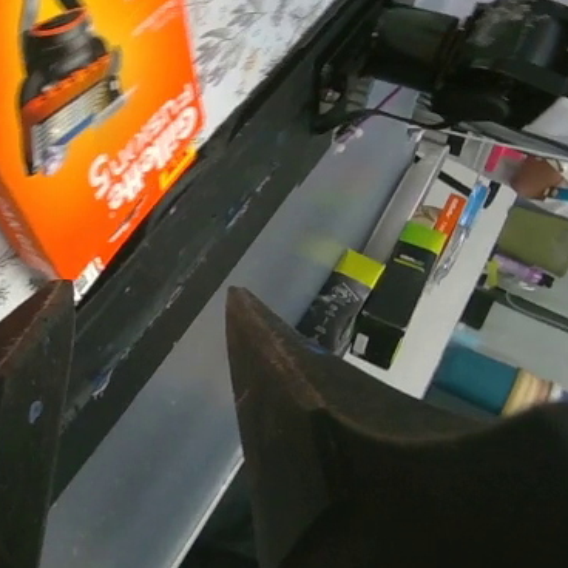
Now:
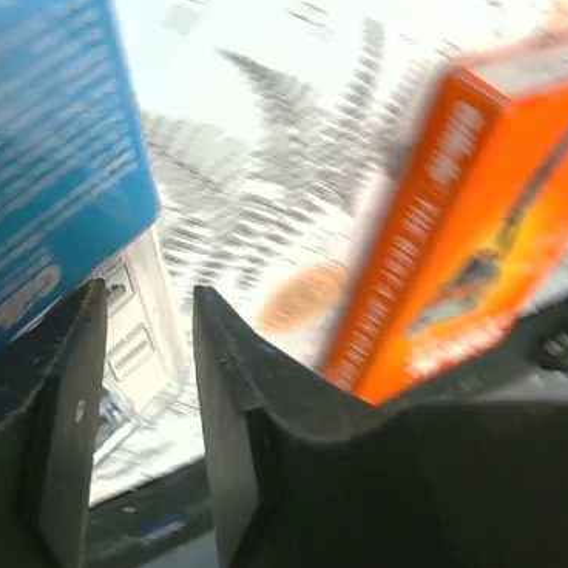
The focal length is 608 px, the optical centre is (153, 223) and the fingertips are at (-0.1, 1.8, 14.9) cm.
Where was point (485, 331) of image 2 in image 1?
[185, 119]
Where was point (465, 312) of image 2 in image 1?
[107, 107]
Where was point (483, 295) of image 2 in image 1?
[112, 77]
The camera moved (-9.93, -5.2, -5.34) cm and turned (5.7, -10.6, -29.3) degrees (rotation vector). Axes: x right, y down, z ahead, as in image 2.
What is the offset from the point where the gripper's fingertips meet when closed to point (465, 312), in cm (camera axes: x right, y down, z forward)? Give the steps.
Same point in image 1: (107, 107)
Lens distortion: small
Without the rotation = (107, 107) rotated by (-5.7, 10.6, 29.3) degrees = (262, 186)
Parallax in x = 262 − 465 = -203 px
Pixels from centre = 262 − 153 = 109 px
Depth = (focal length × move right − pixels from centre × move ahead) / parallax = (608 × (-9.93) − 109 × (-5.34)) / (-203) = (-6037.44 − (-582.06)) / (-203) = -5455.38 / (-203) = 26.9 cm
Right of the camera ≈ 14.0 cm
Down from the camera ≈ 4.0 cm
Offset = (right, down, depth) − fingertips = (14.0, 4.0, 26.9) − (-0.1, 1.8, 14.9) = (14.1, 2.2, 12.0) cm
Between the fingers? no
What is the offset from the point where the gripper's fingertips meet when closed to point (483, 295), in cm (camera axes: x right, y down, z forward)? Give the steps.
Same point in image 1: (112, 77)
Lens distortion: small
Without the rotation = (112, 77) rotated by (-5.7, 10.6, 29.3) degrees = (281, 162)
Parallax in x = 281 − 483 = -202 px
Pixels from centre = 281 − 153 = 128 px
Depth = (focal length × move right − pixels from centre × move ahead) / parallax = (608 × (-9.93) − 128 × (-5.34)) / (-202) = (-6037.44 − (-683.52)) / (-202) = -5353.92 / (-202) = 26.5 cm
Right of the camera ≈ 14.6 cm
Down from the camera ≈ 3.2 cm
Offset = (right, down, depth) − fingertips = (14.6, 3.2, 26.5) − (-0.1, 1.8, 14.9) = (14.7, 1.4, 11.6) cm
Between the fingers? no
